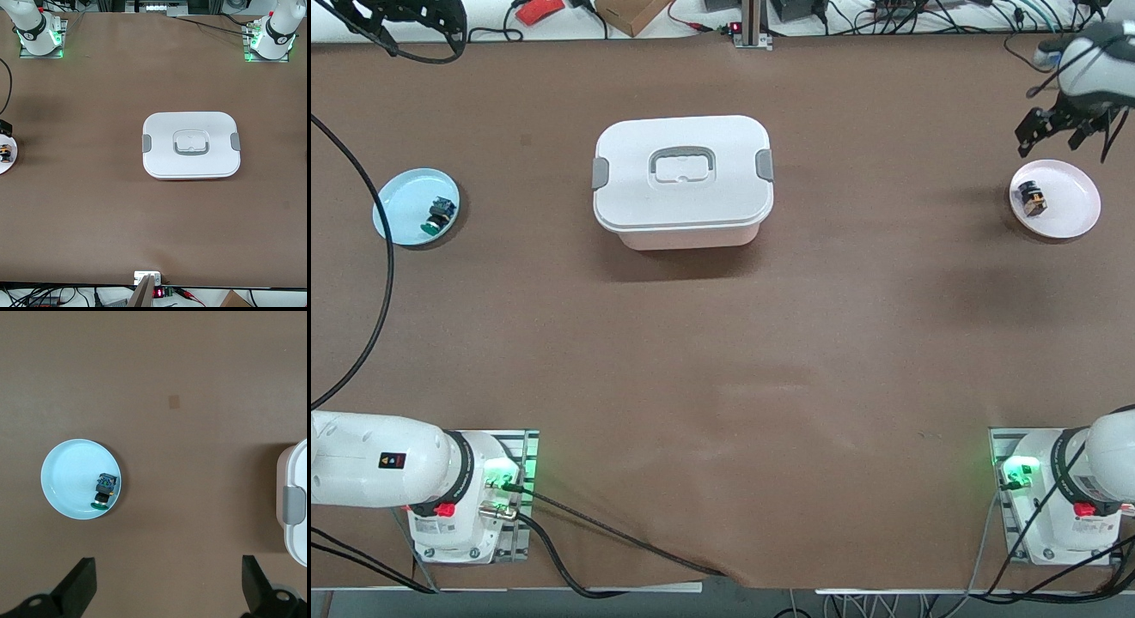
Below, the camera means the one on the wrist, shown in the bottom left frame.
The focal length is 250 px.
please estimate depth for the blue plate at x=68, y=478
[centimetres] -> Roughly 57.3 cm from the viewpoint.
8 cm: is the blue plate at x=68, y=478 wider than that? -> Yes
